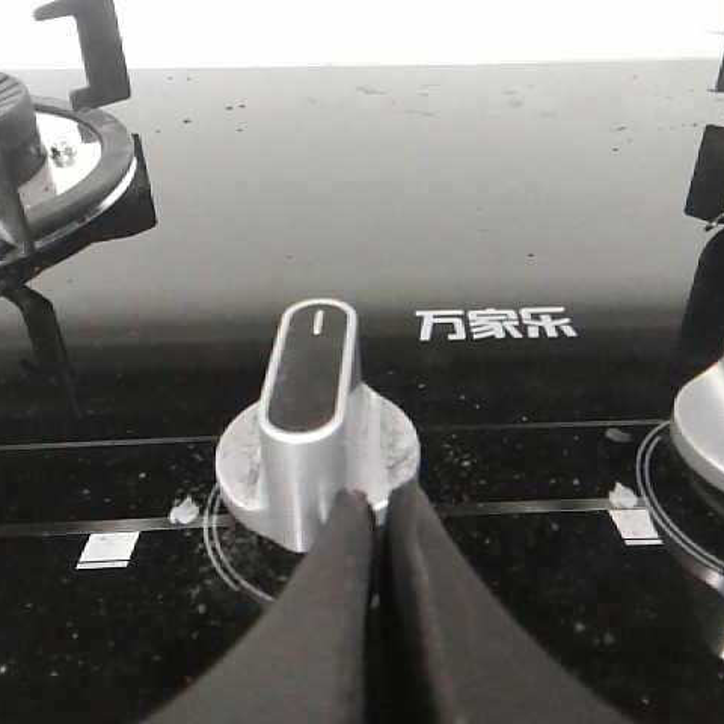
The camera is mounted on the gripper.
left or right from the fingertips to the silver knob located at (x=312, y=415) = Left.
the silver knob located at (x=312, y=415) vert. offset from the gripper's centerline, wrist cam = 1.2 cm up.
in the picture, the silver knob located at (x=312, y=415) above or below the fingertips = Above.
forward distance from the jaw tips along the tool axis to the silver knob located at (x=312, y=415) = 2.0 cm.
